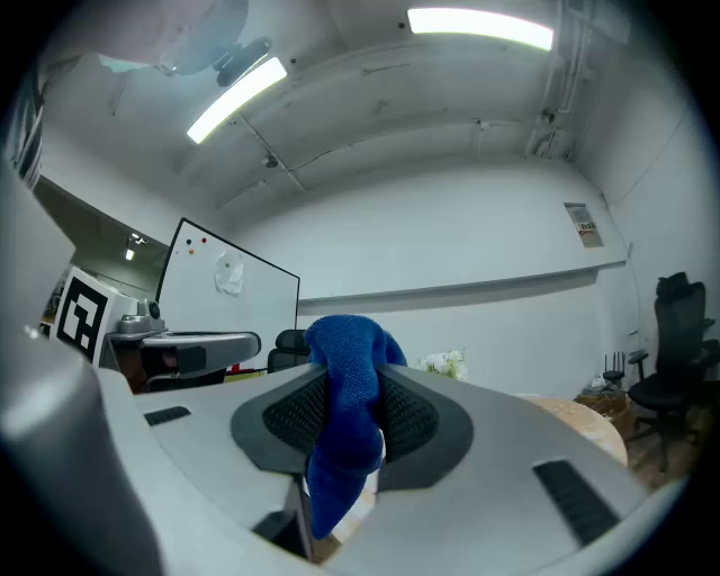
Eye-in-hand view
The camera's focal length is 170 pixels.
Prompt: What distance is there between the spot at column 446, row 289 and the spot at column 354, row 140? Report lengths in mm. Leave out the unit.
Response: 1898

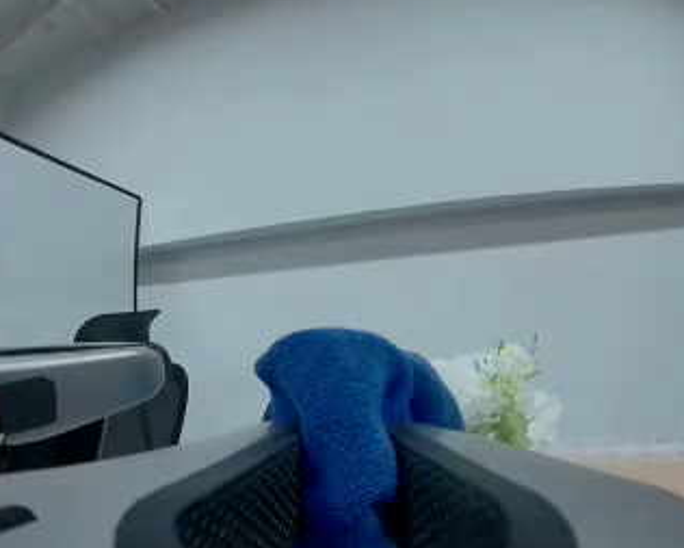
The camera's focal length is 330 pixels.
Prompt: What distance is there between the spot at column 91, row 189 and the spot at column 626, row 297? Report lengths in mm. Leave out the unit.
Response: 2172

